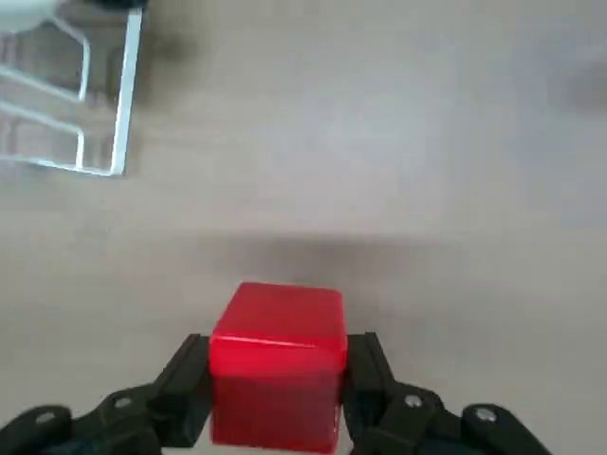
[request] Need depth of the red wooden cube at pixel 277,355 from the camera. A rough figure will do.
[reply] 12 cm.
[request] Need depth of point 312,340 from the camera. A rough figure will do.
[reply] 12 cm.
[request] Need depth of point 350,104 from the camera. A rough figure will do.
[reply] 26 cm.
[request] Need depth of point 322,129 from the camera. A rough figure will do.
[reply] 27 cm.
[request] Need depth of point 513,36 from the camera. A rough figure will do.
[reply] 25 cm.
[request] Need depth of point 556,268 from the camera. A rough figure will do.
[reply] 26 cm.
